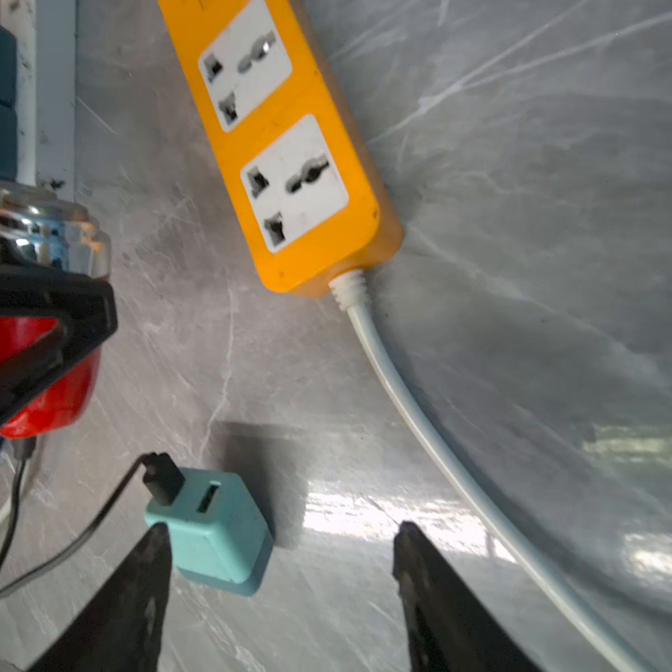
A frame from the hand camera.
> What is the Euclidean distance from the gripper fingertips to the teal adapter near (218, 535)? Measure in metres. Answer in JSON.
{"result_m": 0.065}
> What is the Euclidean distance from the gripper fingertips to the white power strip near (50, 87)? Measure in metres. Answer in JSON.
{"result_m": 0.269}
